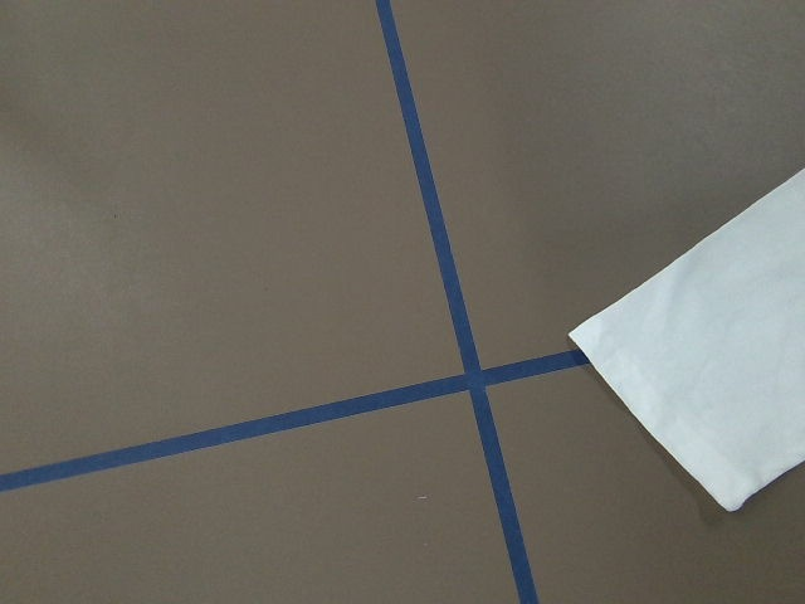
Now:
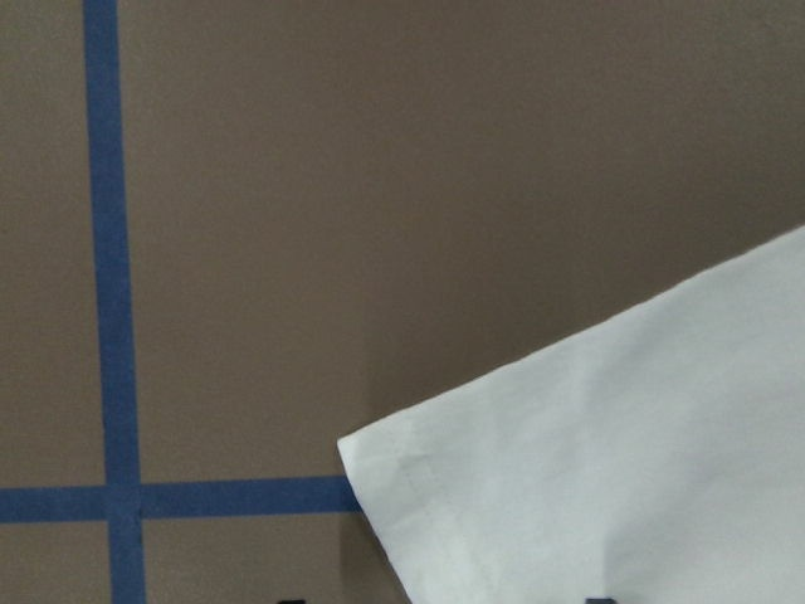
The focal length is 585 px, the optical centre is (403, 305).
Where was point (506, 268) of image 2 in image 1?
[622, 250]
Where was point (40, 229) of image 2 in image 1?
[414, 267]
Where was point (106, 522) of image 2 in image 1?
[468, 391]
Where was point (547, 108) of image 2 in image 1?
[622, 185]
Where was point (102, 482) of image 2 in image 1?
[463, 372]
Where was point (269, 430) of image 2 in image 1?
[536, 335]
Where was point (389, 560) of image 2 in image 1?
[604, 380]
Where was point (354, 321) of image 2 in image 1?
[562, 282]
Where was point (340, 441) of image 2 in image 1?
[570, 333]
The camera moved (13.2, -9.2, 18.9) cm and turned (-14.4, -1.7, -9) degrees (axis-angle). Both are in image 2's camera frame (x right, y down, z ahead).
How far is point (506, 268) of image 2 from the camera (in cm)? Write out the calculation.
In image 1: (622, 250)
Lens distortion: small
Corrected for the turn = (622, 250) rotated by (14.4, 1.7, 9) degrees = (672, 133)
Disparity in x = 672 - 506 = 166 px
Pixels from centre = 672 - 403 = 269 px
Depth = (focal length * move right - pixels from centre * move ahead) / disparity = (585 * 13.2 - 269 * 18.9) / 166 = (7722 - 5084.1) / 166 = 2637.9 / 166 = 15.9 cm
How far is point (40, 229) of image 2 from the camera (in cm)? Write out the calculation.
In image 1: (414, 267)
Lens distortion: small
Corrected for the turn = (414, 267) rotated by (14.4, 1.7, 9) degrees = (450, 118)
Disparity in x = 450 - 40 = 410 px
Pixels from centre = 450 - 403 = 47 px
Depth = (focal length * move right - pixels from centre * move ahead) / disparity = (585 * 13.2 - 47 * 18.9) / 410 = (7722 - 888.3) / 410 = 6833.7 / 410 = 16.7 cm
